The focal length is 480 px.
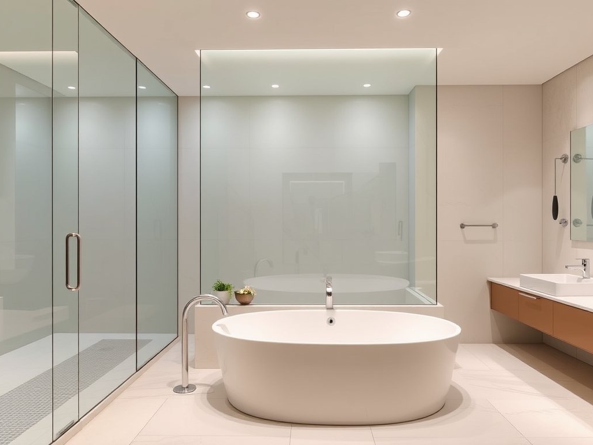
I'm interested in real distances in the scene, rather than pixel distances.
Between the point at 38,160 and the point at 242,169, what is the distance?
1.75m

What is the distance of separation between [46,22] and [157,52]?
1.35 meters

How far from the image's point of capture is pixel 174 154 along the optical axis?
4972 millimetres

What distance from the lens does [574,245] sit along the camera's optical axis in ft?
13.9

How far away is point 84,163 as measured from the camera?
2930mm

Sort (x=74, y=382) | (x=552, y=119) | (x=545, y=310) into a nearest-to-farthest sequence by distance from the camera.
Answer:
1. (x=74, y=382)
2. (x=545, y=310)
3. (x=552, y=119)

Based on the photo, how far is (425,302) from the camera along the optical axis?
3914 millimetres

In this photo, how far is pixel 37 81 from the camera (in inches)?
94.3

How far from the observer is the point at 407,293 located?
12.8 feet

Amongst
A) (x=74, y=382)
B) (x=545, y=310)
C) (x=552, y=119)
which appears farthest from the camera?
(x=552, y=119)

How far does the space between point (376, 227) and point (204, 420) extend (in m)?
1.93

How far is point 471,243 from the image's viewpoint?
474cm

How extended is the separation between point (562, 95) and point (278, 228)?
9.54 feet

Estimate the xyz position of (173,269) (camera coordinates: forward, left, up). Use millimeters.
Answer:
(4883, 1257, -482)

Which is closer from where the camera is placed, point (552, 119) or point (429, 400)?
point (429, 400)

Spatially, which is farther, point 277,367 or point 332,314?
point 332,314

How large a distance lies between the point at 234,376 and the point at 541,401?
2074 mm

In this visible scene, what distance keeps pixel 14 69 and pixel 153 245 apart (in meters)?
2.24

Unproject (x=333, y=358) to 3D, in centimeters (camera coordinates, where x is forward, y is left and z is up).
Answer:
(275, -21, -79)

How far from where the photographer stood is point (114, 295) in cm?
335

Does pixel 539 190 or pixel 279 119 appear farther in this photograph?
pixel 539 190

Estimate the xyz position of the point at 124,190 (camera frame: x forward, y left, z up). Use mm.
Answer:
(3551, 1279, 238)

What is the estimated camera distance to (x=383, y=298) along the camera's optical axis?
3912mm
